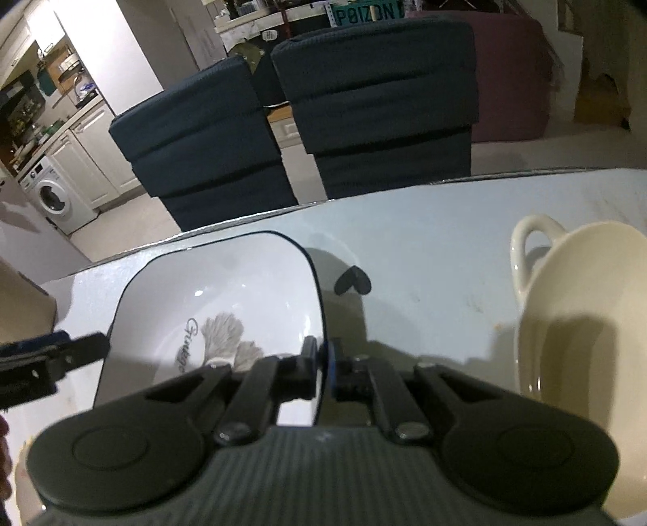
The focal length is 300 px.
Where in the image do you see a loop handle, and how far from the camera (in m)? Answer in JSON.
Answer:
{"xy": [518, 259], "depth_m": 0.138}

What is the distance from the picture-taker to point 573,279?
0.459 feet

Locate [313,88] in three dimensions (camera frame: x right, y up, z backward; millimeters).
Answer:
(-19, 343, -474)

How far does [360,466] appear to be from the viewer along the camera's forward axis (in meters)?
0.046

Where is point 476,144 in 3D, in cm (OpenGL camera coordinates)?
(85.9, 73.7, -142.4)

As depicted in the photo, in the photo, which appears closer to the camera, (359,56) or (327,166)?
(359,56)

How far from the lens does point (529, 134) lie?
133.4cm

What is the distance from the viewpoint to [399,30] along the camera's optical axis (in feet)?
1.239

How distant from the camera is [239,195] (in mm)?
692

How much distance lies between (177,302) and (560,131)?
2229 millimetres

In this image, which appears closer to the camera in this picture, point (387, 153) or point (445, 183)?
point (445, 183)

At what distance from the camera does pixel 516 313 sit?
0.571 ft

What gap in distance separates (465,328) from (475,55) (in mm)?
539

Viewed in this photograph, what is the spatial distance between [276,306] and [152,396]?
0.133 meters

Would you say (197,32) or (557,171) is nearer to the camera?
(557,171)

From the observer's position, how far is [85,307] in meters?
0.300

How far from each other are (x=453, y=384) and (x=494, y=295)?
13.9 cm

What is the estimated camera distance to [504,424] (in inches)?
2.05
